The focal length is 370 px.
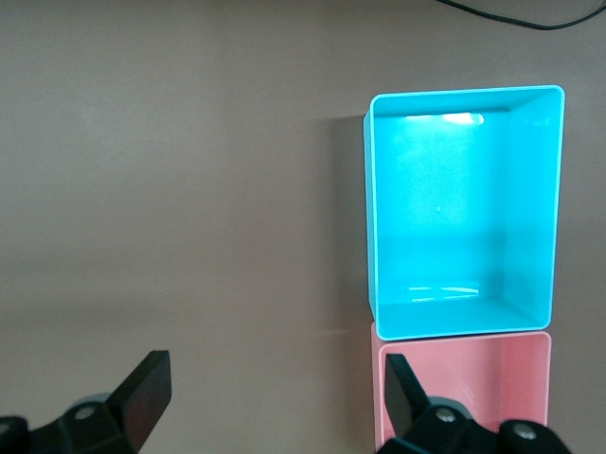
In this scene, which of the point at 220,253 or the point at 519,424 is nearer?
the point at 519,424

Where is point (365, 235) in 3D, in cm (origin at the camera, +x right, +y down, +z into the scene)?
(9.4, 1.0, 56.7)

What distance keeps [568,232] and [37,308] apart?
2.784ft

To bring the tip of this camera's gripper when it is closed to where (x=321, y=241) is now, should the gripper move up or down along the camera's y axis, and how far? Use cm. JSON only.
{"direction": "up", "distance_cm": 3.9}

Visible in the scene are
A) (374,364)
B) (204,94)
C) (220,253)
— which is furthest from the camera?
(374,364)

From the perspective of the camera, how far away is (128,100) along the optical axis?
522 mm

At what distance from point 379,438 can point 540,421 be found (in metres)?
0.24

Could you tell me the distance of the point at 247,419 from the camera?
0.62 meters

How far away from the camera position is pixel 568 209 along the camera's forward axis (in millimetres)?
567

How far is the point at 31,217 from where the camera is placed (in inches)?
21.56

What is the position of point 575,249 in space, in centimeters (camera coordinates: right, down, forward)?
(43.1, 3.3, 57.9)

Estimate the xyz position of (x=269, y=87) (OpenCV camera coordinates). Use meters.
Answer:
(-0.052, -0.202, 0.524)

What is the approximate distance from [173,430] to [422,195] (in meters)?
0.57

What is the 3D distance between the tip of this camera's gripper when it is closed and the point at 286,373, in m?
0.48

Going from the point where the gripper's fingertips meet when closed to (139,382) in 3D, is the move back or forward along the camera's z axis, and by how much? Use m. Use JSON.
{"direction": "back", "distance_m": 0.041}

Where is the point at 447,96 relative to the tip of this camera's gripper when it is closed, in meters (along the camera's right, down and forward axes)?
(0.187, -0.223, 0.288)

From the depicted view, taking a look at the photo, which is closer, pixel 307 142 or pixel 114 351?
pixel 307 142

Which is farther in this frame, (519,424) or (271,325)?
(271,325)

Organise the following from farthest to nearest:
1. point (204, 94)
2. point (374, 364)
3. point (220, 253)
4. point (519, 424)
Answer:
point (374, 364), point (220, 253), point (204, 94), point (519, 424)

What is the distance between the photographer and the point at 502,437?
0.10m

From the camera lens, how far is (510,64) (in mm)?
527

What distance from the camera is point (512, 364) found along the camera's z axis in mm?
587

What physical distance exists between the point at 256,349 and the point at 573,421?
56.7 centimetres

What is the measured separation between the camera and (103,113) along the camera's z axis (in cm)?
52.4

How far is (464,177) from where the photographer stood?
0.56 m

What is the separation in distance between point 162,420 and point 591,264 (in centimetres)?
75.2

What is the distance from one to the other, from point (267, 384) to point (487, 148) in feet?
1.68
